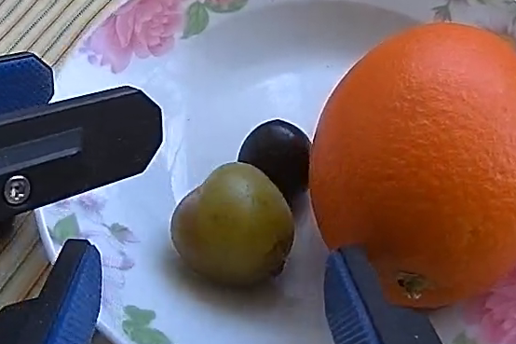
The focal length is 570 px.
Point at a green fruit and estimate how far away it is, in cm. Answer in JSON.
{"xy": [232, 227], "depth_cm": 14.3}
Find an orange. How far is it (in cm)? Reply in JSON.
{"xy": [434, 143], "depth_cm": 11.4}
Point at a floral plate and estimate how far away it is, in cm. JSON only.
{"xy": [242, 37], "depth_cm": 21.5}
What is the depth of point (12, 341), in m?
0.081
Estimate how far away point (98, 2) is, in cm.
26.7
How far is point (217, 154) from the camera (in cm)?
19.2
